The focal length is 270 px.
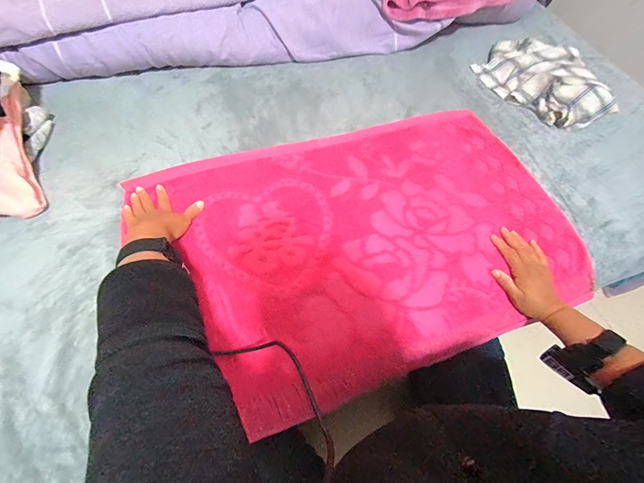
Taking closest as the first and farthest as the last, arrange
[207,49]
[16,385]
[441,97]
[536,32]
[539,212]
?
1. [16,385]
2. [539,212]
3. [207,49]
4. [441,97]
5. [536,32]

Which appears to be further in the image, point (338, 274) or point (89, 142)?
point (89, 142)

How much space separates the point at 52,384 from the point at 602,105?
1083 mm

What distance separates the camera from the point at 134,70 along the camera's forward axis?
0.61 meters

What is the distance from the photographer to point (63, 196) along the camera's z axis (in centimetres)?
46.5

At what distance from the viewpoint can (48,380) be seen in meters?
0.35

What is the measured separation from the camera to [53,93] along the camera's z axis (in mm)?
573

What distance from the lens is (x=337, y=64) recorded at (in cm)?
66.7

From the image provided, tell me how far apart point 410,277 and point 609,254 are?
377 mm

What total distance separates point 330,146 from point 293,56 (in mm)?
276

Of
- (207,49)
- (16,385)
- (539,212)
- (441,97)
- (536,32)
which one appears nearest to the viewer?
(16,385)

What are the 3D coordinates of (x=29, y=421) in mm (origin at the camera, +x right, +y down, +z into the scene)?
(-349, 215, 328)

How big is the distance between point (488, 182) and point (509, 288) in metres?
0.21

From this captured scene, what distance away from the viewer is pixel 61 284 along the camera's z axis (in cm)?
40.2

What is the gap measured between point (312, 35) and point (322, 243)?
0.51 m

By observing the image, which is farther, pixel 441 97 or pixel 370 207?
pixel 441 97

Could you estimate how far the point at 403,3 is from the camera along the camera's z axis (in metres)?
0.63

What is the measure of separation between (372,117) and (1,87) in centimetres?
66.4

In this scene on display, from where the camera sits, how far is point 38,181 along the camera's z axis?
47.3 cm

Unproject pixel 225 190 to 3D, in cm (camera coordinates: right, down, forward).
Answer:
(-17.6, -9.3, 49.8)

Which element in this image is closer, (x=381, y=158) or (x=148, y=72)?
(x=381, y=158)

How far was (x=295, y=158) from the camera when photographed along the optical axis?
541mm

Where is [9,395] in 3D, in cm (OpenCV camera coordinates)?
(-38.8, 19.1, 34.0)
